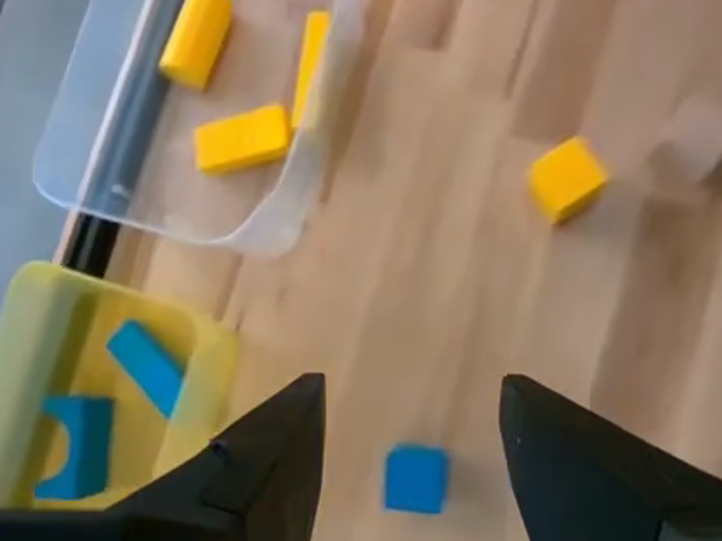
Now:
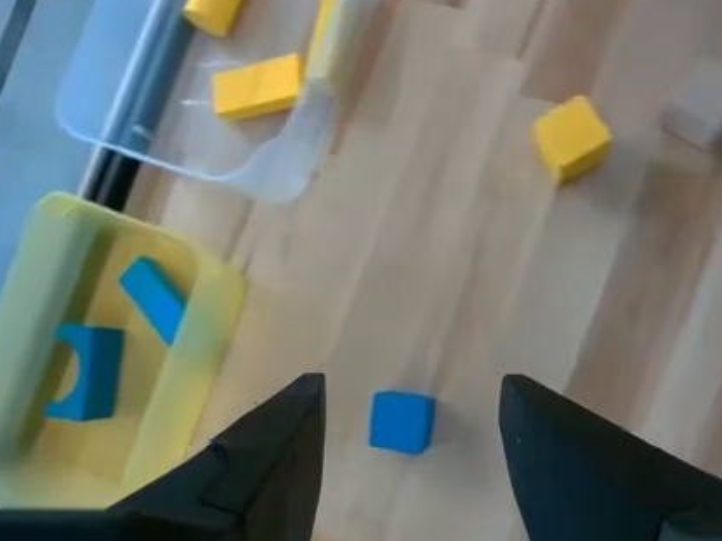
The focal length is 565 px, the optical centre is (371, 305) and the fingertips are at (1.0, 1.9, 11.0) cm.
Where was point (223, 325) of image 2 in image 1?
[219, 387]
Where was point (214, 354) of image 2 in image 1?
[212, 419]
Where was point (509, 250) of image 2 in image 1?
[511, 294]
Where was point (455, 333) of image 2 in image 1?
[463, 381]
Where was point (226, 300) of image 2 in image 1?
[221, 361]
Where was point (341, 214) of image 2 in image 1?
[335, 264]
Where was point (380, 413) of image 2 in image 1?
[394, 472]
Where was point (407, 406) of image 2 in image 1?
[420, 463]
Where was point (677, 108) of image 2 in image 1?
[671, 146]
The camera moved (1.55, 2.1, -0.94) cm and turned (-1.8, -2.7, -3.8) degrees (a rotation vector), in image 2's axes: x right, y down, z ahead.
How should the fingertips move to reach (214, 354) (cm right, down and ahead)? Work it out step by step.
In image 1: (212, 419)
Lens distortion: small
Without the rotation = (212, 419) rotated by (1.8, 2.7, 3.8) degrees = (235, 390)
Parallax in y = 390 − 354 = 36 px
Pixels from centre = 390 − 305 = 85 px
Depth = (focal length × move down − pixels from centre × move ahead) ÷ parallax = (565 × 2.1 − 85 × (-0.94)) ÷ 36 = (1186.5 − (-79.9)) ÷ 36 = 1266.4 ÷ 36 = 35.2 cm
Right of the camera = (x − centre x) × depth ÷ focal length = (214 − 371) × 35.2 ÷ 565 = -9.8 cm
Down from the camera = (y − centre y) × depth ÷ focal length = (354 − 305) × 35.2 ÷ 565 = 3.1 cm
From the fingertips = (right, down, depth) − fingertips = (-9.8, 3.1, 35.2) − (1.0, 1.9, 11.0) = (-10.8, 1.2, 24.2) cm
Between the fingers? no
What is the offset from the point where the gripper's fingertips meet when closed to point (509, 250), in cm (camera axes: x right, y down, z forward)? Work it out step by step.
In image 1: (511, 294)
Lens distortion: small
Without the rotation = (511, 294) rotated by (1.8, 2.7, 3.8) degrees = (541, 286)
Parallax in y = 286 − 250 = 36 px
Pixels from centre = 286 − 305 = -19 px
Depth = (focal length × move down − pixels from centre × move ahead) ÷ parallax = (565 × 2.1 − (-19) × (-0.94)) ÷ 36 = (1186.5 − 17.86) ÷ 36 = 1168.64 ÷ 36 = 32.5 cm
Right of the camera = (x − centre x) × depth ÷ focal length = (509 − 371) × 32.5 ÷ 565 = 7.9 cm
Down from the camera = (y − centre y) × depth ÷ focal length = (250 − 305) × 32.5 ÷ 565 = -3.2 cm
From the fingertips = (right, down, depth) − fingertips = (7.9, -3.2, 32.5) − (1.0, 1.9, 11.0) = (6.9, -5.1, 21.5) cm
Between the fingers? no
